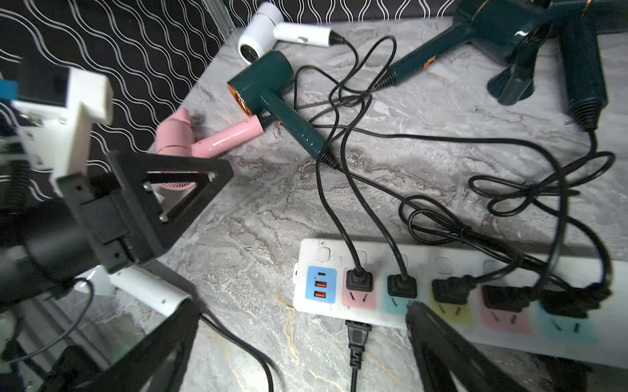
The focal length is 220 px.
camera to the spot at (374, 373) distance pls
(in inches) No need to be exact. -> 9 in
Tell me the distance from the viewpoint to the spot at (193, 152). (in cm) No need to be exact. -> 40 cm
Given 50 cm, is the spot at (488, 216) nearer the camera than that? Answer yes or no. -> yes
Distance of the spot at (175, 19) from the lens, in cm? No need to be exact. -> 54 cm
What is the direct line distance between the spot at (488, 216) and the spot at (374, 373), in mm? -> 210 mm
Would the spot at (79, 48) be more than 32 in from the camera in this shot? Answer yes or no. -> no
